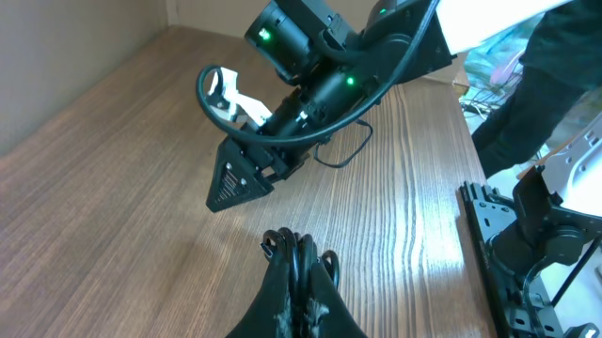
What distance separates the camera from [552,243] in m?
0.329

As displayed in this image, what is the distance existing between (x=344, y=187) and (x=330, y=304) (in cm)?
44.5

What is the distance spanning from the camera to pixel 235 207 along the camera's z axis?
45.1 centimetres

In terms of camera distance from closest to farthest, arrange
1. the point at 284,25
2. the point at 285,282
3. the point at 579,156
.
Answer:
the point at 285,282, the point at 284,25, the point at 579,156

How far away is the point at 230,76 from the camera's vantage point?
1.041ft

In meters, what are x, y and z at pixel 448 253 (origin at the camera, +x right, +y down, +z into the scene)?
(0.216, 0.124, 0.447)

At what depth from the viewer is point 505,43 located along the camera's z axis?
2095mm

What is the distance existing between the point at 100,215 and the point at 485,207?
57.3 centimetres

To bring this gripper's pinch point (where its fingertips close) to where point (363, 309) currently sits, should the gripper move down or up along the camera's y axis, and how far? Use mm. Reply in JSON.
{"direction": "down", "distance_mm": 139}

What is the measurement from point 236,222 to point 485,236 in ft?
1.195

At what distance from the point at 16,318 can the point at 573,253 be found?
60.2cm

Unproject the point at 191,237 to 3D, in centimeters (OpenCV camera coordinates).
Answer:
(-14.8, 9.1, 40.9)

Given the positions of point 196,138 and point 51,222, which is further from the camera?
point 196,138

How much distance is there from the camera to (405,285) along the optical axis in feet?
1.323

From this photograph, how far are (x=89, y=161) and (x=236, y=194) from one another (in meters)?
0.322

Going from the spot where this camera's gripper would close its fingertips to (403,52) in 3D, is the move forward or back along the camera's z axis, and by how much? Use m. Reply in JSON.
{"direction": "forward", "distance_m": 0.131}

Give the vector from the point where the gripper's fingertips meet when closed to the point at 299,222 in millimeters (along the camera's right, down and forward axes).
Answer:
(-2, 44, 353)

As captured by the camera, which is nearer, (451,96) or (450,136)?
(450,136)

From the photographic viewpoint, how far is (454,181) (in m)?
0.554

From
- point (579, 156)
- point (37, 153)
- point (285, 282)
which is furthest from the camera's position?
point (37, 153)

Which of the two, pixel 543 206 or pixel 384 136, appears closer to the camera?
pixel 543 206

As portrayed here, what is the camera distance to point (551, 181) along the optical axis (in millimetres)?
324

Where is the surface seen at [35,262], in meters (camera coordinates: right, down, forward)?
(-0.318, 0.111, 0.360)

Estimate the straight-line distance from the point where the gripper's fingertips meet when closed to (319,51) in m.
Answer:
0.219

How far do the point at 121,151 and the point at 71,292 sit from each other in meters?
0.229

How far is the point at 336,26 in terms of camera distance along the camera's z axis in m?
0.265

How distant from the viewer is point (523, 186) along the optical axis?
36.4 centimetres
